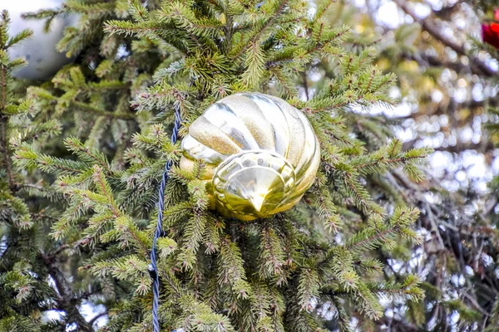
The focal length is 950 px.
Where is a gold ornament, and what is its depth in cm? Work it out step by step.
Pixel: (252, 154)
Opposite edges: (189, 128), (312, 179)
Size in the image = sqrt((312 - 189)**2 + (179 - 128)**2) = 133 px
True size ~ 17.5 cm
Depth = focal length * true size / size in the image = 950 * 17.5 / 133 = 125.0 cm
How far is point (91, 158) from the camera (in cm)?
134.1
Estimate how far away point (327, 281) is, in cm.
137.3
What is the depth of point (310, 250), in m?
1.39
